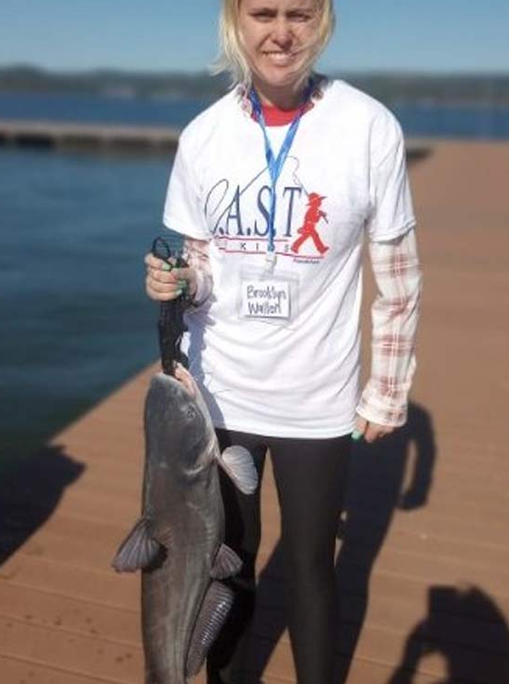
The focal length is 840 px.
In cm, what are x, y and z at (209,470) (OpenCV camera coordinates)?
(-11, 32, 209)

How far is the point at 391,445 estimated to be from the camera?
5311 mm

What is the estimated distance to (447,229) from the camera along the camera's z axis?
13.6 m

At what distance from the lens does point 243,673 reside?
272cm

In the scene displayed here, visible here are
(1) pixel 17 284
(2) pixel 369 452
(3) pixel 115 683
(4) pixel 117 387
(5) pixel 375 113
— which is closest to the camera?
(5) pixel 375 113

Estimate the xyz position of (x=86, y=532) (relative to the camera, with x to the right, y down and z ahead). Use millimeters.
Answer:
(-805, 914, 4097)

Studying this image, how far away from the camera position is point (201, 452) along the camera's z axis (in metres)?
2.06

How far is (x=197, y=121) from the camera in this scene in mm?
2322

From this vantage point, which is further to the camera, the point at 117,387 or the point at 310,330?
the point at 117,387

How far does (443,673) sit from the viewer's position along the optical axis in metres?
3.18

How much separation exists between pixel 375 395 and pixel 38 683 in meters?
1.66

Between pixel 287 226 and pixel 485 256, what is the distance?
972 cm

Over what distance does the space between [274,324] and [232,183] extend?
389mm

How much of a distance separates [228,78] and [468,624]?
2.39 meters

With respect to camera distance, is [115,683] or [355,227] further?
[115,683]

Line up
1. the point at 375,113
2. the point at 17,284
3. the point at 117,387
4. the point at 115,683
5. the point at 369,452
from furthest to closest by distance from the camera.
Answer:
the point at 17,284 > the point at 117,387 > the point at 369,452 > the point at 115,683 > the point at 375,113

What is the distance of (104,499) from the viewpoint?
4.47 meters

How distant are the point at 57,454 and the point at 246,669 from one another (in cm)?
220

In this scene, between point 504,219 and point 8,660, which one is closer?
point 8,660

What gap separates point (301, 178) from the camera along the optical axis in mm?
2140

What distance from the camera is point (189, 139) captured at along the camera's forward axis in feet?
7.52

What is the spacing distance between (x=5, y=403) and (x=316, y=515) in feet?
24.1

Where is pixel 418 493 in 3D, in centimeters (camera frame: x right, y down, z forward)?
(90, 83, 467)
